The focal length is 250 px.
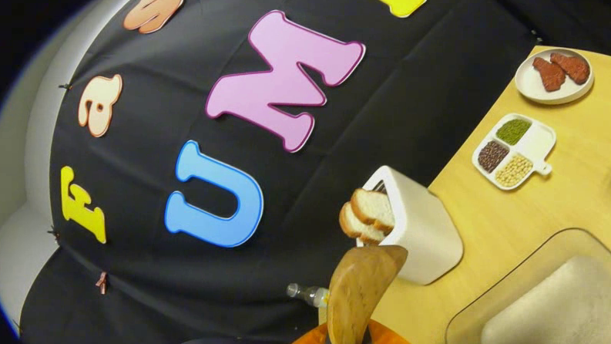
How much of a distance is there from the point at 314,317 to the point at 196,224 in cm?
70.2

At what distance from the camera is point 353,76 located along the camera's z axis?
569 millimetres

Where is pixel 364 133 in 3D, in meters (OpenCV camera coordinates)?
(0.145, -0.113, 0.614)

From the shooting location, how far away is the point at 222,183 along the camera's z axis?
0.661m

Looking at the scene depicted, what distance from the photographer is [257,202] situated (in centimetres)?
68.1

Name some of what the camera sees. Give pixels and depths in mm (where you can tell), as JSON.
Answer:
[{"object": "plate", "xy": [554, 75]}, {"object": "divided dish", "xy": [513, 151], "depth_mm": 351}, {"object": "clear rice container", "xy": [548, 318]}]

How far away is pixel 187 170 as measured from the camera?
0.651 m

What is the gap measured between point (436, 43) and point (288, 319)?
1.301 meters

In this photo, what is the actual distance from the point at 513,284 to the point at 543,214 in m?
0.137

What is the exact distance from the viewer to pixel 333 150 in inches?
24.86

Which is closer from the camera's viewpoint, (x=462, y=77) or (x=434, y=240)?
(x=434, y=240)

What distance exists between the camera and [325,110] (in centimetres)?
60.0

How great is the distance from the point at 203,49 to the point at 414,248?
71.4 centimetres

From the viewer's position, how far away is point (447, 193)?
512mm

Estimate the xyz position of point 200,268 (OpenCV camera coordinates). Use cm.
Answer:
(-43.1, 40.6, 84.9)

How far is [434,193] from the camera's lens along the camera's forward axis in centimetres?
55.7

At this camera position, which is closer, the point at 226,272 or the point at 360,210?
the point at 360,210

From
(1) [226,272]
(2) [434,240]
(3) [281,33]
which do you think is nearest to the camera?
(2) [434,240]
